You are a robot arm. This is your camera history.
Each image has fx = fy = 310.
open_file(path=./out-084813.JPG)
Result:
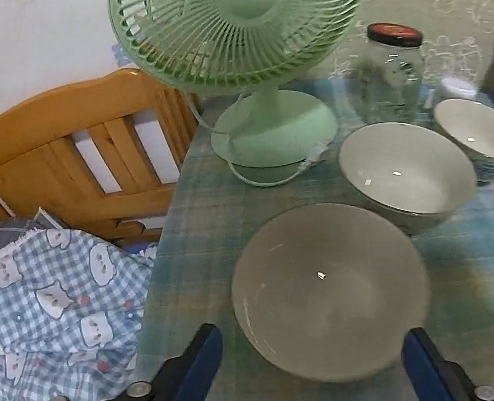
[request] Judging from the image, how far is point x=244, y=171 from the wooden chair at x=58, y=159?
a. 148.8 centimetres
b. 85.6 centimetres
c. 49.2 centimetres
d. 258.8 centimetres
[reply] c
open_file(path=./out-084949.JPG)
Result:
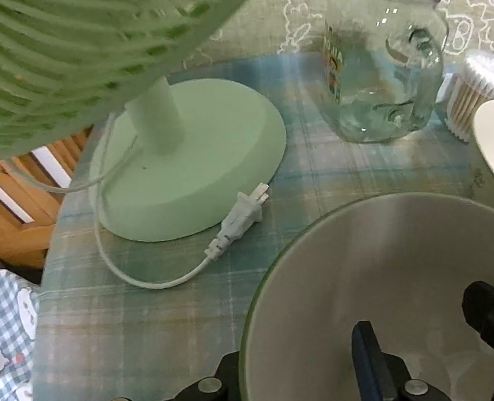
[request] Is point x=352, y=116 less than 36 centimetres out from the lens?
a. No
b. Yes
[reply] b
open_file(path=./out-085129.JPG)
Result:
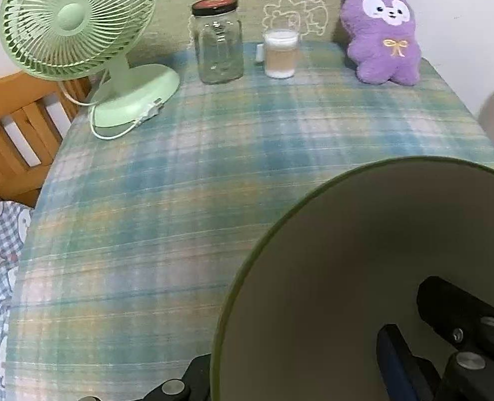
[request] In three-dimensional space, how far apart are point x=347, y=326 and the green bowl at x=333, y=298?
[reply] 1.3 centimetres
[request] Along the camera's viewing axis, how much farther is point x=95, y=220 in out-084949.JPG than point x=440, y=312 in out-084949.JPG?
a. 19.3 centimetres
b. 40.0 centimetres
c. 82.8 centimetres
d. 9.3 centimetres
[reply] d
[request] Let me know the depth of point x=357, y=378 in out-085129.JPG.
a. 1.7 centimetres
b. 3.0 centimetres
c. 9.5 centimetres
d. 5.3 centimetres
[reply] c
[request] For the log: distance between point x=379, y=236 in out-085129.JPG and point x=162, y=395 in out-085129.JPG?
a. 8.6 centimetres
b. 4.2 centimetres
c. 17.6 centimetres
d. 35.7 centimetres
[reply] a
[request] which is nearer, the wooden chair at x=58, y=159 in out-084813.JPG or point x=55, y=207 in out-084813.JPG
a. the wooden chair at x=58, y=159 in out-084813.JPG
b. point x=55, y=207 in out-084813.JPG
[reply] a
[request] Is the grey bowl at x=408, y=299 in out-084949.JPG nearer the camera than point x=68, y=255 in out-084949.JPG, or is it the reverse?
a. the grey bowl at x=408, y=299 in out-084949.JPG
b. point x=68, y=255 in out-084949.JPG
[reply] a
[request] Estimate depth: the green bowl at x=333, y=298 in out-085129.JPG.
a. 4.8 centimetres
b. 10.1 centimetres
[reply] b
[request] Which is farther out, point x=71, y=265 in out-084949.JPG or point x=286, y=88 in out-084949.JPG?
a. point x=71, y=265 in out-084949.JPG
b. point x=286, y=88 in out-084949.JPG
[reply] b
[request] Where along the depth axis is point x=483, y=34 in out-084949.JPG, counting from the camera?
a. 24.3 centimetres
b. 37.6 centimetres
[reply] a
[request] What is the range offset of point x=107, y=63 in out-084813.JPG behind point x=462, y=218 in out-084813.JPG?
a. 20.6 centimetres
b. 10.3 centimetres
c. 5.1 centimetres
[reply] a
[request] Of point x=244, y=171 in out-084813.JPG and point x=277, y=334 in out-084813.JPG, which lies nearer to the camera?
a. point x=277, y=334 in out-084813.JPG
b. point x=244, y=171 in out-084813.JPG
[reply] a
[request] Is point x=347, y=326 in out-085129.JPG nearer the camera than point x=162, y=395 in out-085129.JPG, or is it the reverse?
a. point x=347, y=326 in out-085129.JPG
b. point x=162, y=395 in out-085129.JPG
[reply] b
